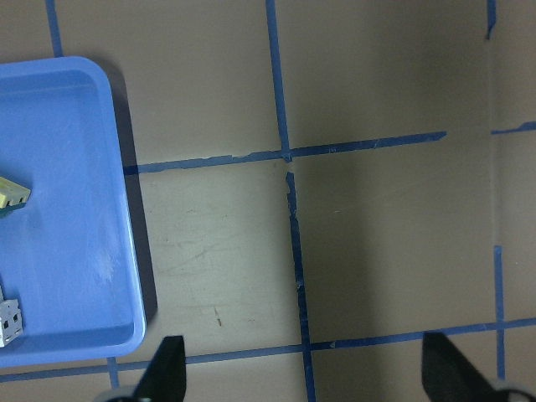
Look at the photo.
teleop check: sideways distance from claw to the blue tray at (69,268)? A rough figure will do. left 0.25 m
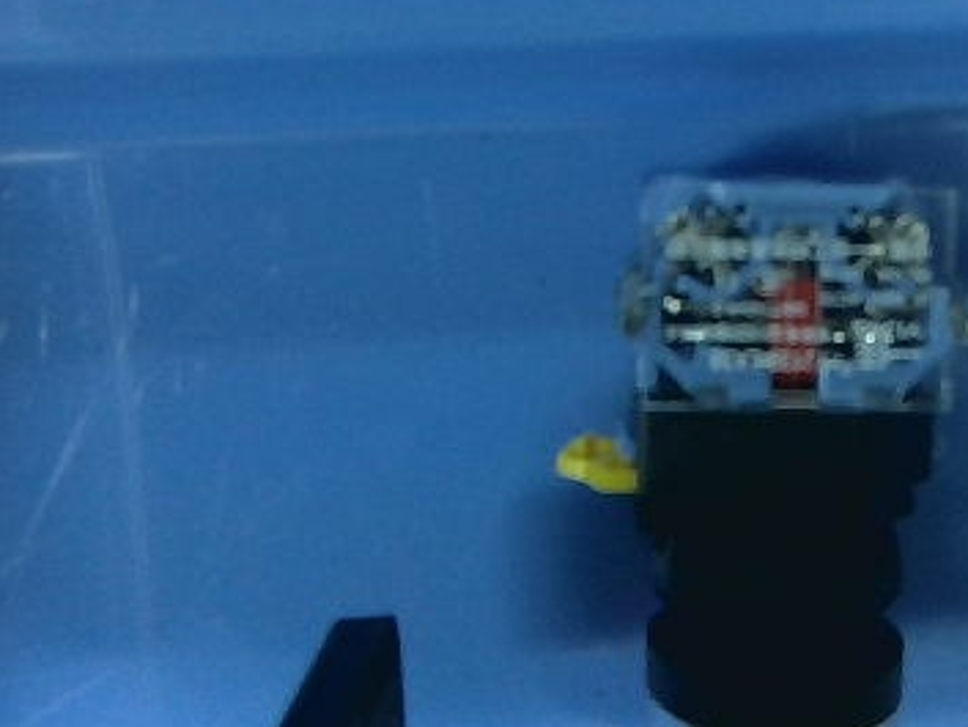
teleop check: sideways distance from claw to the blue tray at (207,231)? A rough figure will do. left 0.07 m
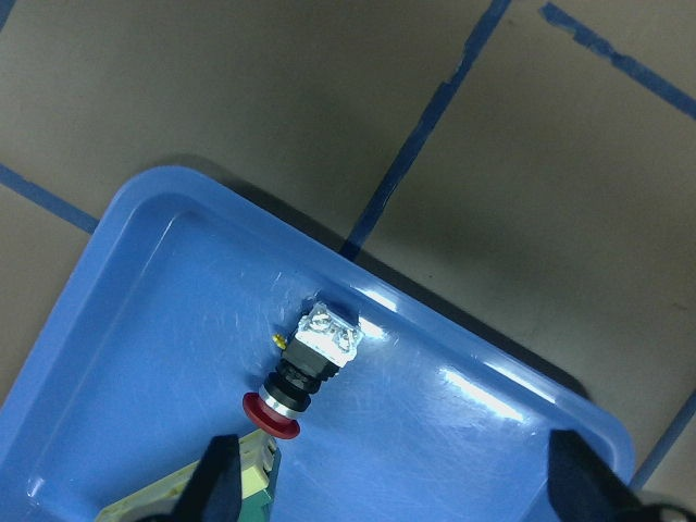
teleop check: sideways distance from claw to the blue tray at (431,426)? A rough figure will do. right 0.04 m
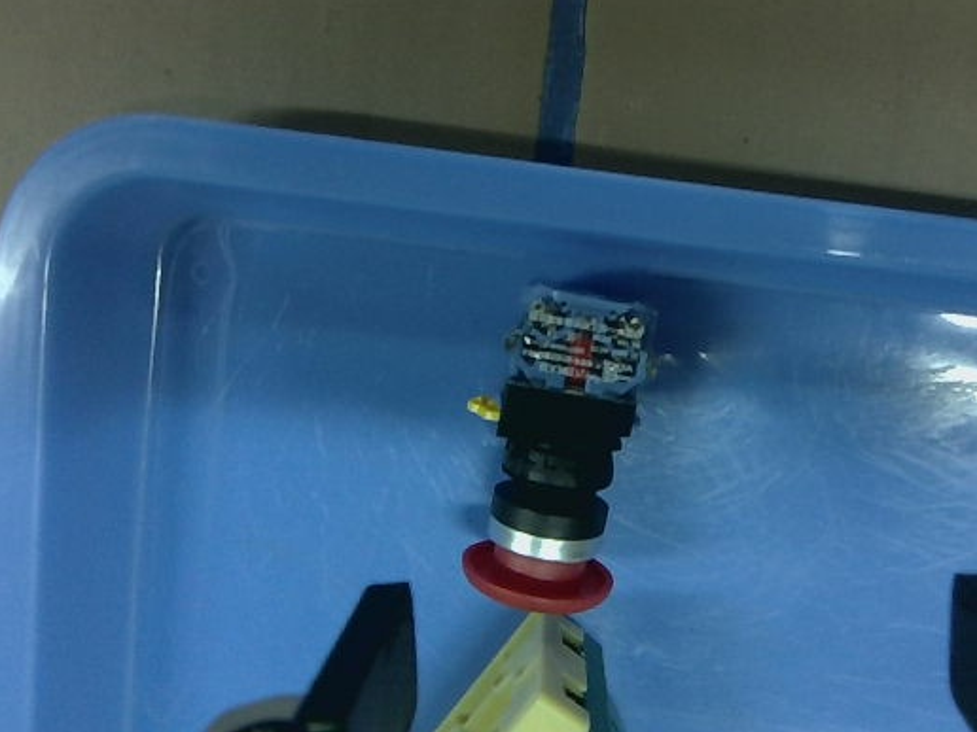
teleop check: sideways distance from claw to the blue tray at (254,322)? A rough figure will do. left 0.11 m
